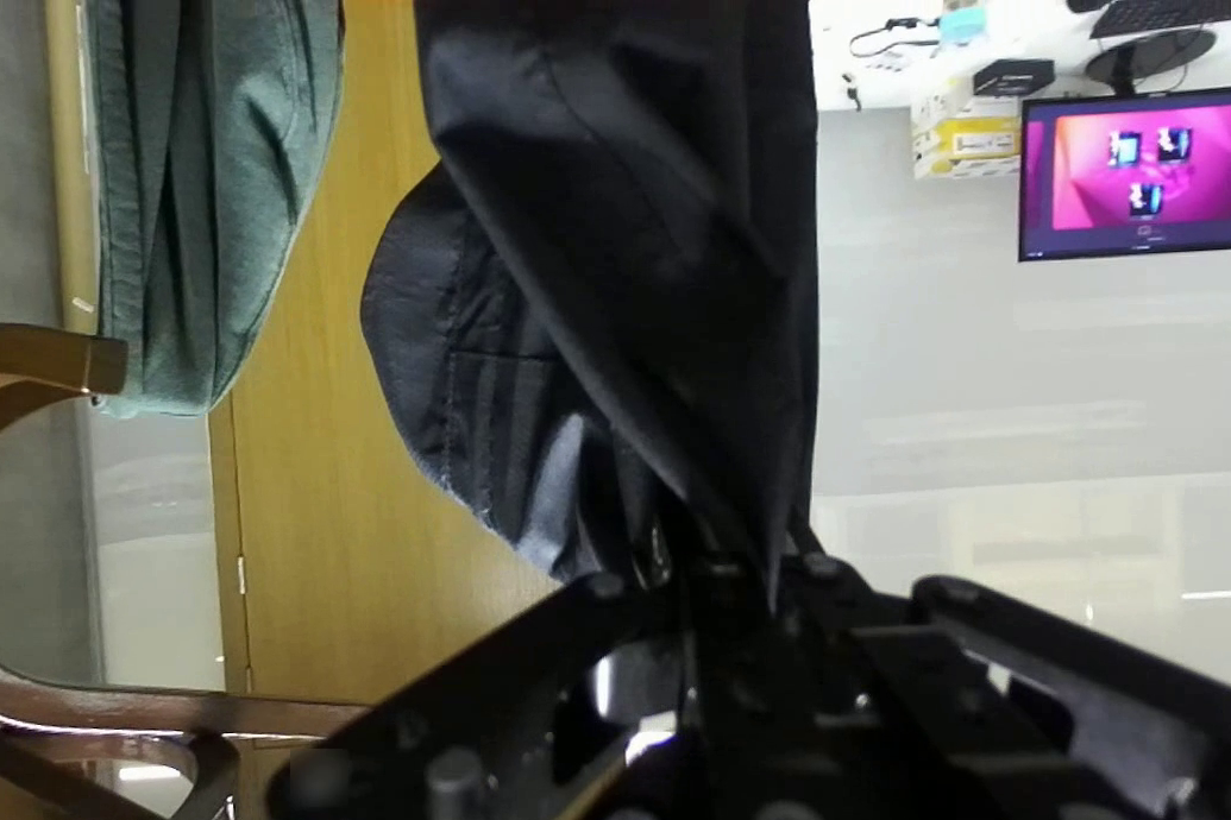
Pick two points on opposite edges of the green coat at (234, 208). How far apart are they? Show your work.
Physical size ≈ 9.4 cm
Endpoints: (99, 208), (308, 208)
Apparent size = 308 - 99 = 209 px
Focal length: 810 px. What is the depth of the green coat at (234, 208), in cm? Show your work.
Depth = focal length * physical size / apparent size = 810 * 9.4 / 209 = 36.4 cm
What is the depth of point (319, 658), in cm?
215.8
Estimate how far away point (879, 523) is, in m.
2.268
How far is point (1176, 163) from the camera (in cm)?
188.6
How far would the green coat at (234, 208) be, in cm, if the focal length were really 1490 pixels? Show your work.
Depth = focal length * physical size / apparent size = 1490 * 9.4 / 209 = 67.0 cm
